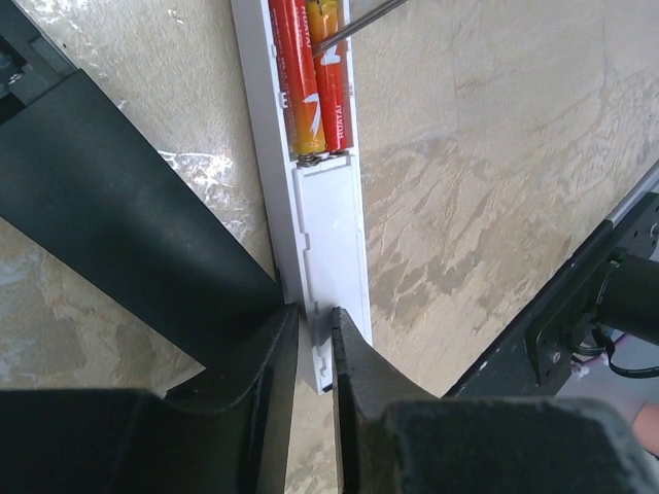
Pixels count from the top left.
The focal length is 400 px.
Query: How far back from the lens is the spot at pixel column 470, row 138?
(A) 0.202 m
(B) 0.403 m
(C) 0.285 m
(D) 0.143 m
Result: A
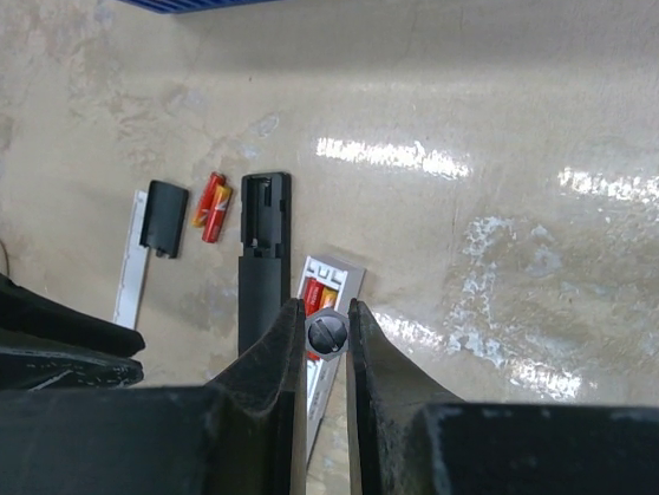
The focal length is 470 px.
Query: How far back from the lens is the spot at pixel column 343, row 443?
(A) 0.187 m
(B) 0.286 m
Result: B
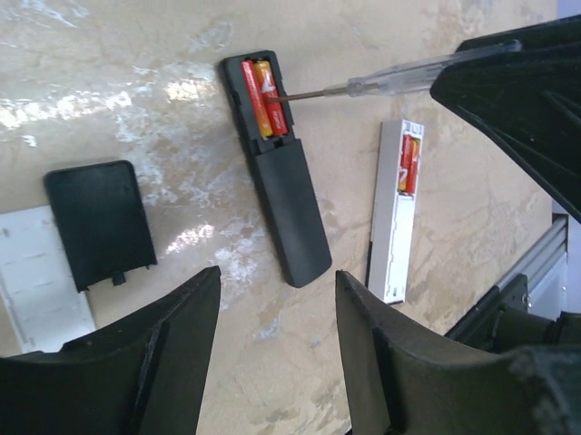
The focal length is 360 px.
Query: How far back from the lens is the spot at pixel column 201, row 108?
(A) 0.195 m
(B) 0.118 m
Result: A
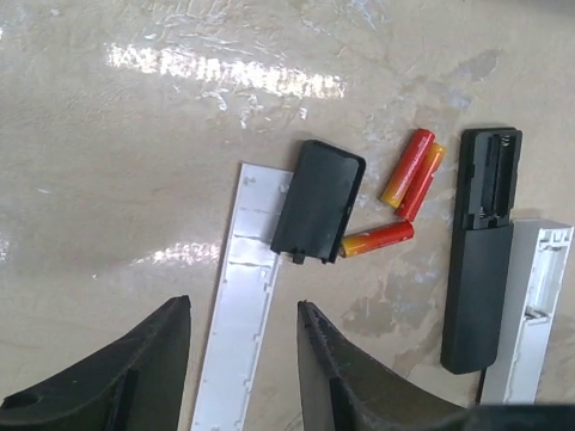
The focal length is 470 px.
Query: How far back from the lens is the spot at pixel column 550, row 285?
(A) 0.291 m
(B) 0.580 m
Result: A
